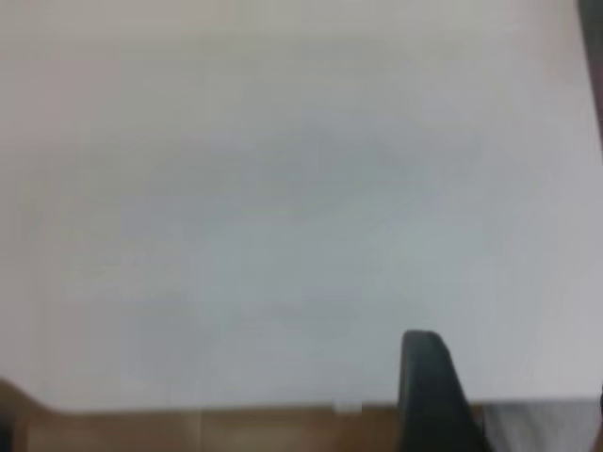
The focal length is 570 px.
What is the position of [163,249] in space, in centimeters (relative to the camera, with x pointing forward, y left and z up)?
(41.4, 9.6, -1.3)

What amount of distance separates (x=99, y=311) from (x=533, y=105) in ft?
1.182

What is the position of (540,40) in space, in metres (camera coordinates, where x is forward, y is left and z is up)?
(0.466, -0.196, 0.154)

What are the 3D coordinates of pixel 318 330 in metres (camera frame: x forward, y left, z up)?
(0.401, -0.016, -0.070)

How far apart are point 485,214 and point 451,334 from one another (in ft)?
0.308

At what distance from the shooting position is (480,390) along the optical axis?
395 millimetres

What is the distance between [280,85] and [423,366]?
0.373 metres

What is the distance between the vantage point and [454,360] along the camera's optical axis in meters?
0.399

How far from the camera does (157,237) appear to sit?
416mm

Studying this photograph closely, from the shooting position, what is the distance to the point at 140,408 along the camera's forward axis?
0.384 m

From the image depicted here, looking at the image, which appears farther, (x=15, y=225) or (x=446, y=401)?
(x=15, y=225)

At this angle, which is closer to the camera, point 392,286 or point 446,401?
point 446,401

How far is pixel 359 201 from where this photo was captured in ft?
1.402

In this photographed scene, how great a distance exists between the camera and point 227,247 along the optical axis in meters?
0.415

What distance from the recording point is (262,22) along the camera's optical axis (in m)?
0.464

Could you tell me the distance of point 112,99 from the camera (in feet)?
1.452

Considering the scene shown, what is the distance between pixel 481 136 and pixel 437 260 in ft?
0.348

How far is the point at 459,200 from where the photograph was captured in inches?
16.92

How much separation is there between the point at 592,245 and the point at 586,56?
0.159 meters

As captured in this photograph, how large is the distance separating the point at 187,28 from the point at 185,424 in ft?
0.986
